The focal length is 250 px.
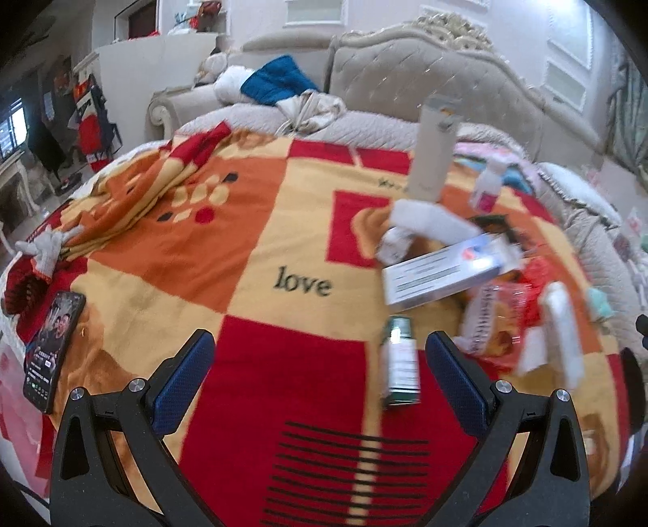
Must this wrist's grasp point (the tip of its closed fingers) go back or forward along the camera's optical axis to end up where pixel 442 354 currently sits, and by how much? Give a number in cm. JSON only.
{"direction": "back", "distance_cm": 3.9}

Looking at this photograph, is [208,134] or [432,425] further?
[208,134]

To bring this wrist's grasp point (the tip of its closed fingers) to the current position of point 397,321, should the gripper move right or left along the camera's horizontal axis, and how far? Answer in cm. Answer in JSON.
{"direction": "right", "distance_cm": 6.3}

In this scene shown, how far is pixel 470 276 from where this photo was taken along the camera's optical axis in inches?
7.30

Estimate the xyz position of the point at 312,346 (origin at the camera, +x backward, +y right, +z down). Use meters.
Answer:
(-0.201, -0.007, 0.068)

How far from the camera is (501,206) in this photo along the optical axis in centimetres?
39.9

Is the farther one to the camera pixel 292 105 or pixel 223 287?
pixel 292 105

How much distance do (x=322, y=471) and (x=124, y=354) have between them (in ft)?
0.64

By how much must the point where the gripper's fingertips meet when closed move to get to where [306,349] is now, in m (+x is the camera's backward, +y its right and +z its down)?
(-0.068, -0.011, 0.035)

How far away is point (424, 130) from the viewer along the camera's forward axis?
1.006 ft

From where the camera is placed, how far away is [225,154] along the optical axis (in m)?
0.46

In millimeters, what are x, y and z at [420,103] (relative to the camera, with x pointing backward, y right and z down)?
(-1186, 603, -969)

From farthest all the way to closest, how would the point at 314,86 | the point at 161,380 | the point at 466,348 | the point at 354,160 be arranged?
the point at 314,86 → the point at 354,160 → the point at 466,348 → the point at 161,380

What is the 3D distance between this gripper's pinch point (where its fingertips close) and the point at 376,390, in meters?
0.09

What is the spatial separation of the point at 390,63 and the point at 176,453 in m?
1.74

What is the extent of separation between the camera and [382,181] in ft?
1.30

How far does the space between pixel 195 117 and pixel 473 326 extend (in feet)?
5.61

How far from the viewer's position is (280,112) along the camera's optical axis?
1173mm

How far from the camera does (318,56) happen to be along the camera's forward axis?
1.24m

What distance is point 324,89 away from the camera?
1.38m

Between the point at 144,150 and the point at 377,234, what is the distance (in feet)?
2.31

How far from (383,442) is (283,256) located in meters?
0.20

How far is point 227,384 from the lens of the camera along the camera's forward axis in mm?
170

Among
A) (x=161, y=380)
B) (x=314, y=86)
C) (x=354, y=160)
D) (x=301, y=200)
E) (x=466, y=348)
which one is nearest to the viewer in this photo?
(x=161, y=380)

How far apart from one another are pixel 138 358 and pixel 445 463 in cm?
26.9

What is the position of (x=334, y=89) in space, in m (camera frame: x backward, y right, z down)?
(-1.342, 0.089, -1.146)

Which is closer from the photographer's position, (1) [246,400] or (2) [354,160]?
(1) [246,400]
